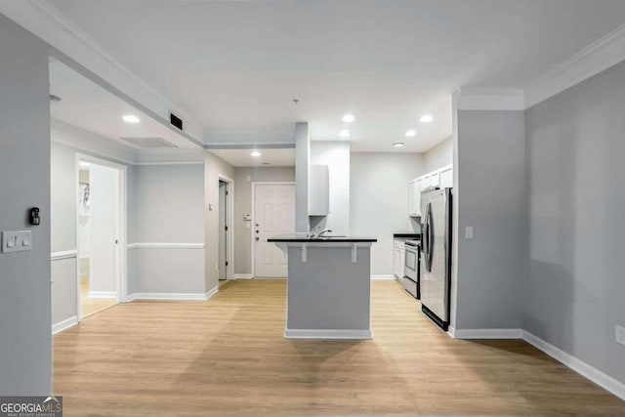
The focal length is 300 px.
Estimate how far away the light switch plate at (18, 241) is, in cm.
172.2
